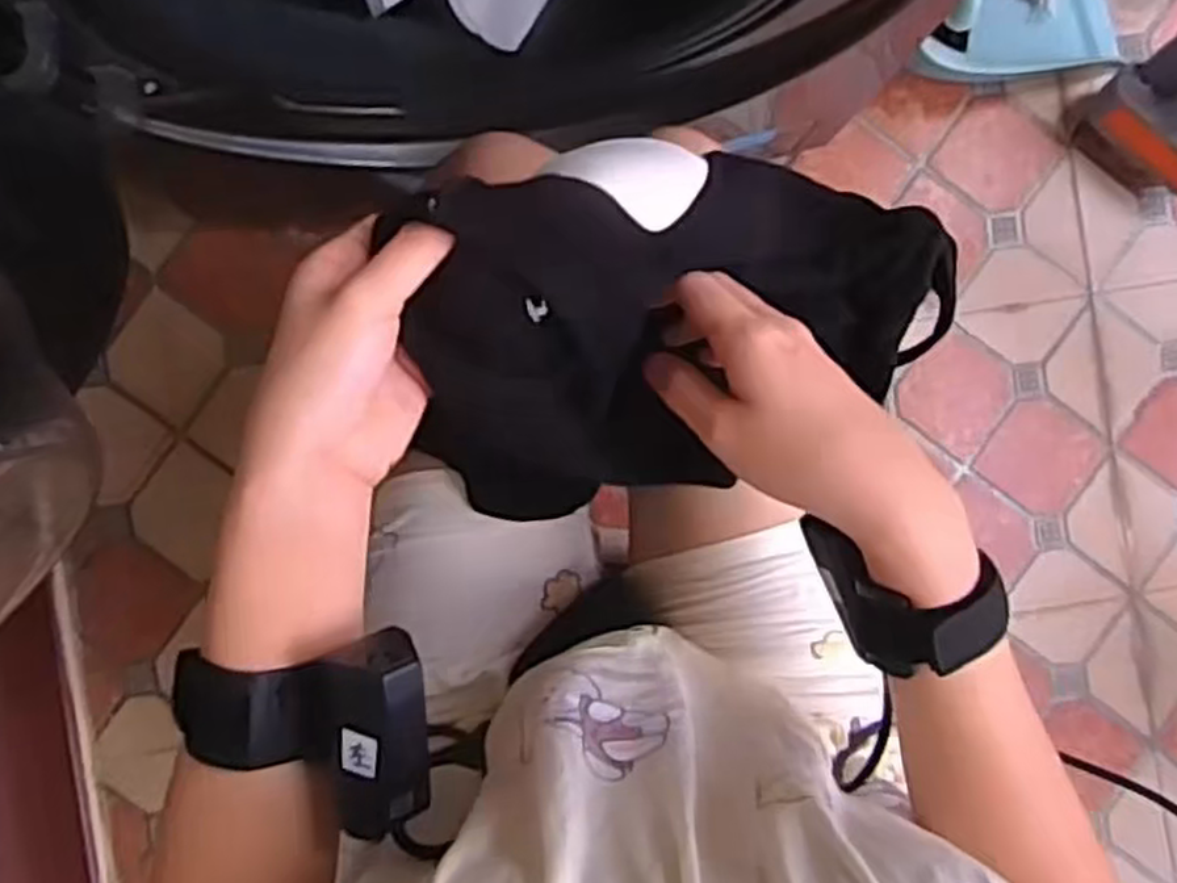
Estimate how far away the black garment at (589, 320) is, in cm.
43.0
